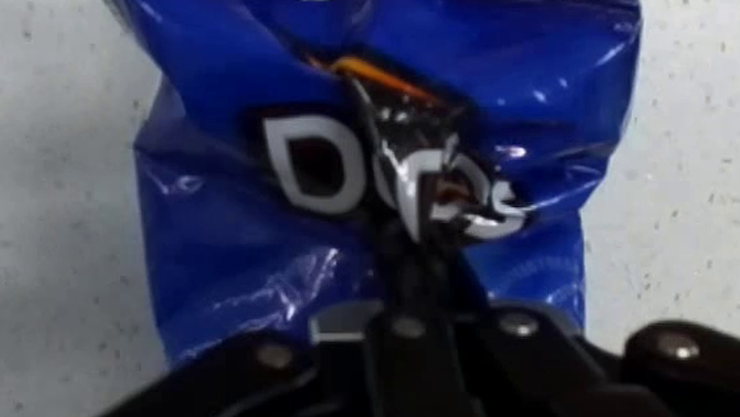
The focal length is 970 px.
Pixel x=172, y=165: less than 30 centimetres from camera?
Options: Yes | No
Yes
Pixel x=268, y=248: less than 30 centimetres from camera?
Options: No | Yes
Yes
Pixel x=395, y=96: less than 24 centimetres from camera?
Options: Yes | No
Yes
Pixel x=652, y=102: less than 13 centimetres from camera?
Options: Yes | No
No
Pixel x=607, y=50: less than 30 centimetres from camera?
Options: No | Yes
Yes
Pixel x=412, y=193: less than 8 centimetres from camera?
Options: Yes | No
No
